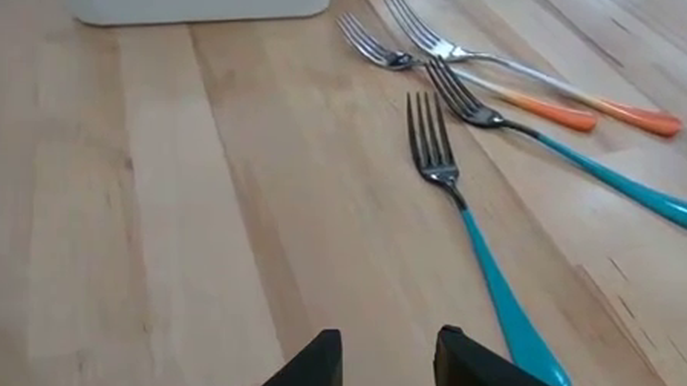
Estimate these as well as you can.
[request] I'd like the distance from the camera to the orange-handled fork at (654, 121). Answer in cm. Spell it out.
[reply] thirty centimetres
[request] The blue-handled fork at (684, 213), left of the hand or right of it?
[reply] right
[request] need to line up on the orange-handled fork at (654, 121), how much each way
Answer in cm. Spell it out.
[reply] right by eighteen centimetres, up by three centimetres
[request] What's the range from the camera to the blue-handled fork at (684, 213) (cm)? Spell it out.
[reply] twenty-five centimetres
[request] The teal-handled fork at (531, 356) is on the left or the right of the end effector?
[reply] right
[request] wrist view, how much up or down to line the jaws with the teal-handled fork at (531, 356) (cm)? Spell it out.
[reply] down by five centimetres
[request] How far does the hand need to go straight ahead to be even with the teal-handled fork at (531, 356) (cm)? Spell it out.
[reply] eight centimetres
